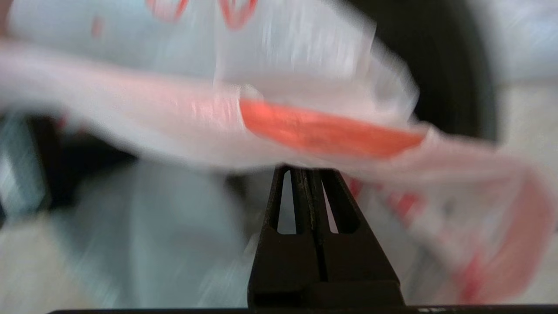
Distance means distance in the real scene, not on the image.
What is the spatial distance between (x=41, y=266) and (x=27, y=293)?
5.7cm

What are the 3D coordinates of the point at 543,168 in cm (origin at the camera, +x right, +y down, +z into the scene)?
(33.2, 1.3, 35.0)

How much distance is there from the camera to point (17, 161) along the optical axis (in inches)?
5.35

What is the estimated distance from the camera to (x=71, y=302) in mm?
486

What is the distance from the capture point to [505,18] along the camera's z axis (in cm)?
29.7

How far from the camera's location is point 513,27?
0.297 m

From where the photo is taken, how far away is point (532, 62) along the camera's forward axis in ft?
1.019

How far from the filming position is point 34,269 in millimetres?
507

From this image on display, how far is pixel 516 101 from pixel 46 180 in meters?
0.481

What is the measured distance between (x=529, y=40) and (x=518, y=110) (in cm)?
9.5

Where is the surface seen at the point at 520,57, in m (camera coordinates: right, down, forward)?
(0.268, -0.112, 0.309)

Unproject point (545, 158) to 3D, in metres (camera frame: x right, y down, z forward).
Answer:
(0.332, 0.000, 0.349)

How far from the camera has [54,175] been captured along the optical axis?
0.479 feet

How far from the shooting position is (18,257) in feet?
1.695

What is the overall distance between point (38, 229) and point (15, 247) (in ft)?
0.211

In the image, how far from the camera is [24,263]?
513 mm
